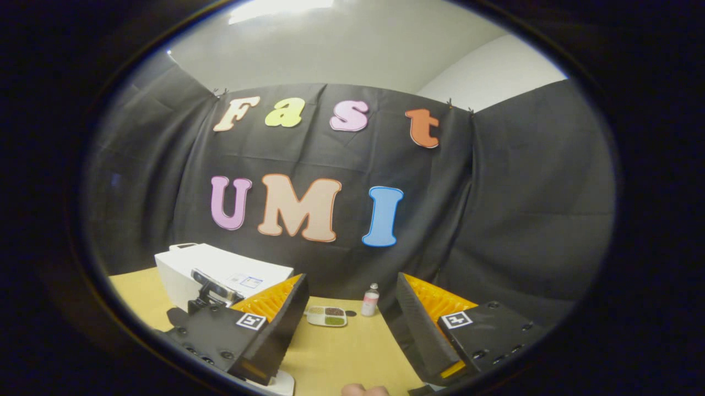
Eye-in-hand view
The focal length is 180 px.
Which is closer: the microwave at (220, 266), the small bottle at (369, 301)?
microwave
Camera distance of the spot at (399, 226) (meters)?
0.812
For the spot at (372, 77) and the spot at (266, 238), which is farther from the camera?
spot at (372, 77)
Is it more than 0.3 m from the camera to the spot at (339, 116)?
yep
Tell me the distance from the viewpoint to the spot at (450, 213). I need it in meters.
0.817
